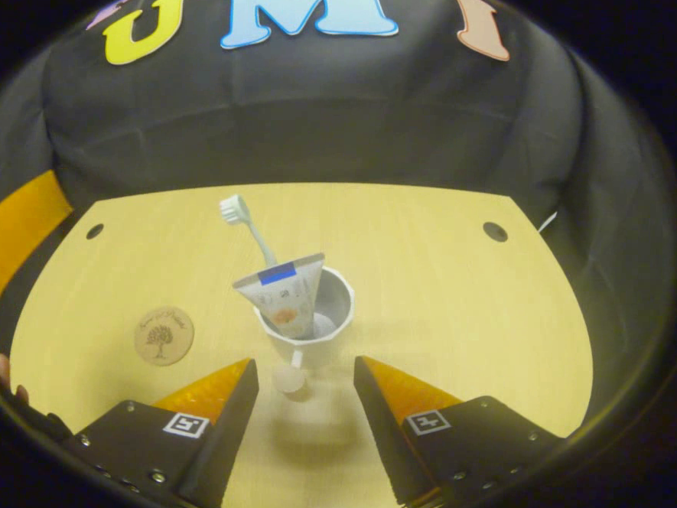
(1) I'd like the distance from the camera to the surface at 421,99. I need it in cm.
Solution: 35.8 cm
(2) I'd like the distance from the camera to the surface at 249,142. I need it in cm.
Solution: 44.5 cm
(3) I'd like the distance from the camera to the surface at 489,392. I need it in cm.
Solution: 19.6 cm
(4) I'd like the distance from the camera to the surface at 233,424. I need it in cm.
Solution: 7.6 cm
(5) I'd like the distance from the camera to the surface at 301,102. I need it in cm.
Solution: 38.0 cm
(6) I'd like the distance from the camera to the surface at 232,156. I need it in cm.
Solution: 46.9 cm
